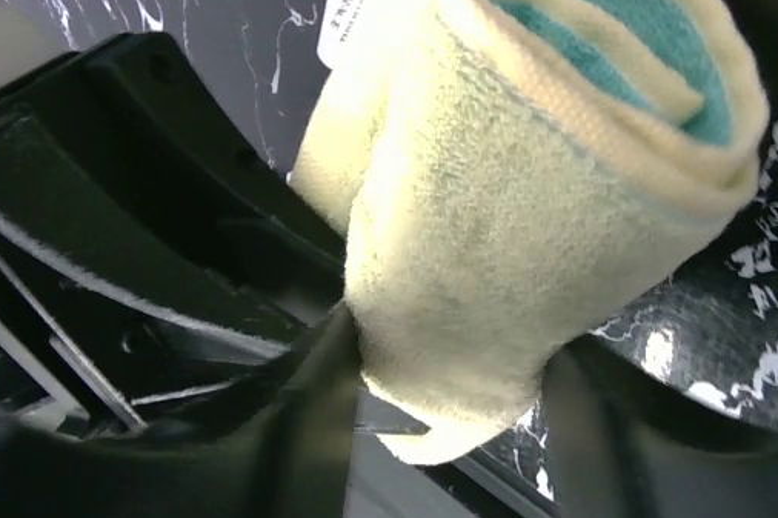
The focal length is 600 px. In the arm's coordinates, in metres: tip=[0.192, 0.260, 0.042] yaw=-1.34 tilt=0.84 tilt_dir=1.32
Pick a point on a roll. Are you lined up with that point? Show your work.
Roll: pixel (543, 202)
Spot straight below the gripper: (531, 265)
Error right in the image ≈ 0.037 m
Error up in the image ≈ 0.050 m
Image right, in the arm's axes = (cos(yaw), sin(yaw)) = (cos(-1.34), sin(-1.34)) = (0.229, -0.973)
Image up, in the arm's axes = (-sin(yaw), cos(yaw)) = (0.973, 0.229)
Move = error right · image right + error up · image up = 0.037 · (0.229, -0.973) + 0.050 · (0.973, 0.229) = (0.057, -0.025) m
New position = tip + move = (0.192, 0.260) + (0.057, -0.025) = (0.249, 0.235) m
Distance to move = √(0.057² + (-0.025)²) = 0.062 m
Lined up (within 0.02 m)? 0.062 ≥ 0.02, so no
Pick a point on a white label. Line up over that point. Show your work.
White label: pixel (346, 8)
Spot straight below the gripper: (531, 265)
Error right in the image ≈ -0.069 m
Error up in the image ≈ 0.062 m
Image right, in the arm's axes = (cos(yaw), sin(yaw)) = (cos(-1.34), sin(-1.34)) = (0.229, -0.973)
Image up, in the arm's axes = (-sin(yaw), cos(yaw)) = (0.973, 0.229)
Move = error right · image right + error up · image up = -0.069 · (0.229, -0.973) + 0.062 · (0.973, 0.229) = (0.045, 0.081) m
New position = tip + move = (0.192, 0.260) + (0.045, 0.081) = (0.237, 0.341) m
Distance to move = √(0.045² + 0.081²) = 0.093 m
Lined up before the move (within 0.02 m)? 0.093 ≥ 0.02, so no
